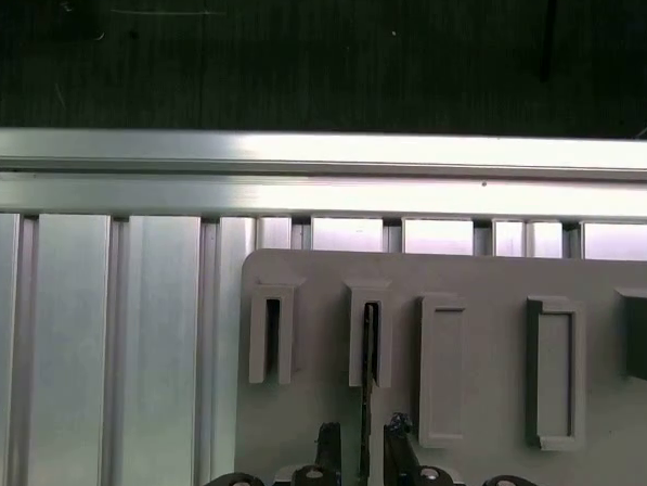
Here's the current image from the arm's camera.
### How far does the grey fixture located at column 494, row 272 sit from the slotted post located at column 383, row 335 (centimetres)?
around 5.9 cm

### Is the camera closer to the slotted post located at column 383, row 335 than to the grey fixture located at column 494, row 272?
yes

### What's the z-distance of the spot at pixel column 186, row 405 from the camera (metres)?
around 0.181 m

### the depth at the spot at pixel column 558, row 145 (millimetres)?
around 189 mm

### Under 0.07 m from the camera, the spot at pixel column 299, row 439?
no

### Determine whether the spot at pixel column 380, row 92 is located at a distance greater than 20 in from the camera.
yes

